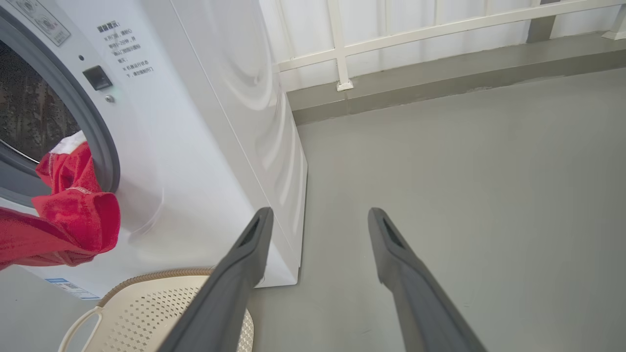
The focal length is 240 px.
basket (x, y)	x=147, y=312
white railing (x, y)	x=342, y=48
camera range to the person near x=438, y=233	No person visible
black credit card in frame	Nope
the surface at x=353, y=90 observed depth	996 mm
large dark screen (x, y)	Large dark screen not found
